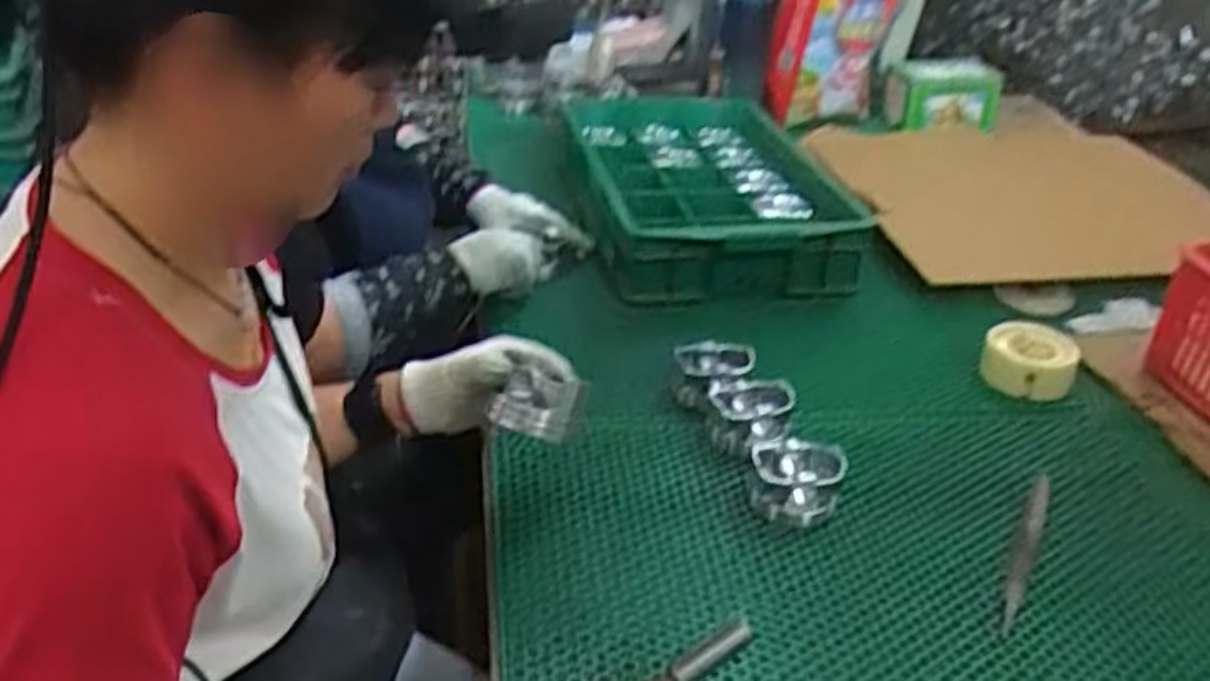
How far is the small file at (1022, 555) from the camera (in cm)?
89.8
